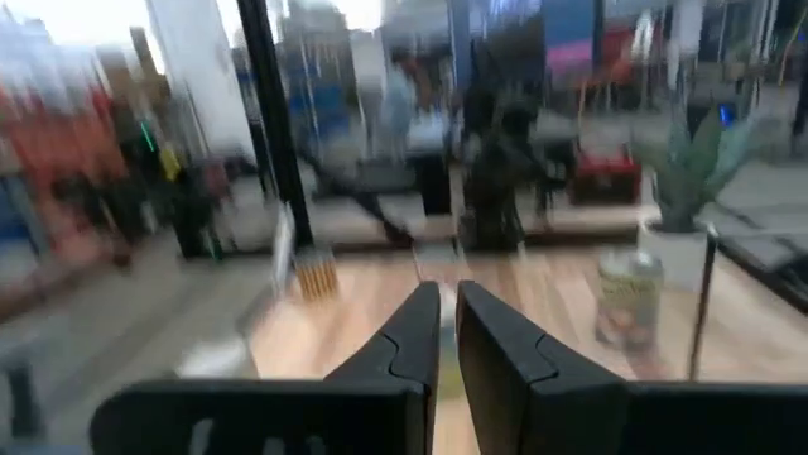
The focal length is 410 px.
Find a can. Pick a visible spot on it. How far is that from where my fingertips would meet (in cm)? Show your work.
Where the fingertips would meet: pixel (447, 300), depth ≈ 10.9 cm
Can: pixel (633, 273), depth ≈ 44.0 cm
Forward = object depth - fingertip depth = 44.0 - 10.9 = 33.1 cm
Right of the fingertips ≈ 23.2 cm
Down from the fingertips ≈ 2.7 cm
Total distance = √(forward² + right² + down²) = √(33.1² + 23.2² + 2.7²) = 40.5 cm
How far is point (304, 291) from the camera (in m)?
0.67
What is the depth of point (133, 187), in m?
0.74
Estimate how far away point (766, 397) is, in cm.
3.4
